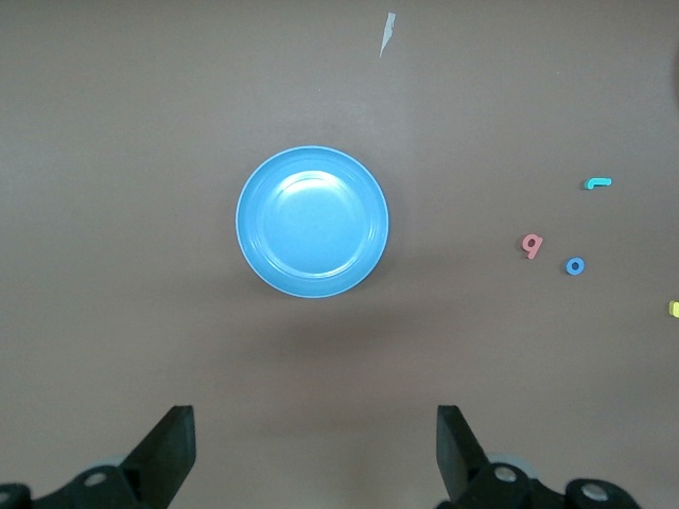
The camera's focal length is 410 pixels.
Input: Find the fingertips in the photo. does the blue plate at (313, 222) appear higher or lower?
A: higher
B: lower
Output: A
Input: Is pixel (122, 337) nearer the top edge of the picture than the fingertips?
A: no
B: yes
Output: B
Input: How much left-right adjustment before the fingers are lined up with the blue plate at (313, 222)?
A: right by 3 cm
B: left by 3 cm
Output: B
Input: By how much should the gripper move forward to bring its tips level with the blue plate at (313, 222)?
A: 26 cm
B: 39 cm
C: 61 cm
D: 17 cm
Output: B
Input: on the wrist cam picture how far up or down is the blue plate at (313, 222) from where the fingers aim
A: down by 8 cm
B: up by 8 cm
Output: B
